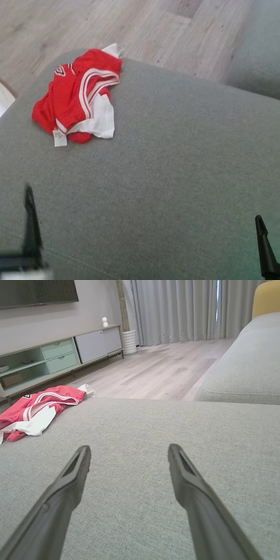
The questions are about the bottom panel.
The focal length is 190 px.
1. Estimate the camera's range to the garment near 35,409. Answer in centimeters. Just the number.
45.5
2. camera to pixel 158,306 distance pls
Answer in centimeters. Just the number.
357.7
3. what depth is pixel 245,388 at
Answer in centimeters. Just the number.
53.5
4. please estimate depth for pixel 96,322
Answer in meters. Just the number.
3.014
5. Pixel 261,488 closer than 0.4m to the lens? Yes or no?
Yes
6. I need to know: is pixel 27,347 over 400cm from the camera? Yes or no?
No
